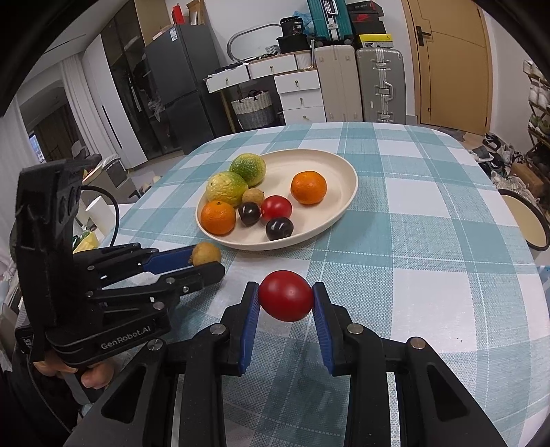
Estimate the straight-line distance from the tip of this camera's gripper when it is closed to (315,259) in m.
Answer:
0.07

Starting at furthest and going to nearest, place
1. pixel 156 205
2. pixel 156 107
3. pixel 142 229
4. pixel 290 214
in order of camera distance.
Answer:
pixel 156 107, pixel 156 205, pixel 142 229, pixel 290 214

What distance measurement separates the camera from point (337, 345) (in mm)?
71

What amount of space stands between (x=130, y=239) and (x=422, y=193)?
455 mm

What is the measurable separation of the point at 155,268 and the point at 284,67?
1.80 metres

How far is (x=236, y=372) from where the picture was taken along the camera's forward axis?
63 mm

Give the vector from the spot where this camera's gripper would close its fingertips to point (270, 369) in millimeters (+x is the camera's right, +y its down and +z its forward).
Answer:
(-12, 60, 3)

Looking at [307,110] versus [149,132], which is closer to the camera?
[307,110]

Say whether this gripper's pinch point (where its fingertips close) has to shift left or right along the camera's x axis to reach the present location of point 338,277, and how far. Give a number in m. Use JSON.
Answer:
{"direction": "right", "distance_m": 0.045}

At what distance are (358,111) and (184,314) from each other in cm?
178.6

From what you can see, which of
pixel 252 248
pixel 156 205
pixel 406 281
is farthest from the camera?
pixel 156 205

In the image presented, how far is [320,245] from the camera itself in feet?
0.68

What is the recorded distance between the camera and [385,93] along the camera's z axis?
1190 mm

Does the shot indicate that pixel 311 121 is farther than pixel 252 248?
Yes

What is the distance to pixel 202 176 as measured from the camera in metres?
0.39

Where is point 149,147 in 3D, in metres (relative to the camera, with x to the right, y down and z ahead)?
(-1.911, -1.268, 2.317)

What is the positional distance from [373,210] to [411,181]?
91 millimetres

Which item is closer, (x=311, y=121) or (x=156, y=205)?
(x=156, y=205)

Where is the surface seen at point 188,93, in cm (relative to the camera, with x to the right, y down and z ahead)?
(-95.1, -141.4, 154.9)

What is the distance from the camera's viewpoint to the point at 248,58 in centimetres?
145.8

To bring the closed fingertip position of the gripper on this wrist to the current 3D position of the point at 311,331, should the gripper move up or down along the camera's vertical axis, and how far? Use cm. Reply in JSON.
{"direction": "down", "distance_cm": 3.5}

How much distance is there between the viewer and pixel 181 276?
0.14 m

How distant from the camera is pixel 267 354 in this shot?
0.463ft

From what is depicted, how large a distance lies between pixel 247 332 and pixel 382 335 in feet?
0.35

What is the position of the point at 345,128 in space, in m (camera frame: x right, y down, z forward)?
(0.142, -0.254, 0.430)

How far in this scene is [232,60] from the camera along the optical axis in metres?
1.55

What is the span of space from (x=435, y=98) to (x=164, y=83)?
2.75m
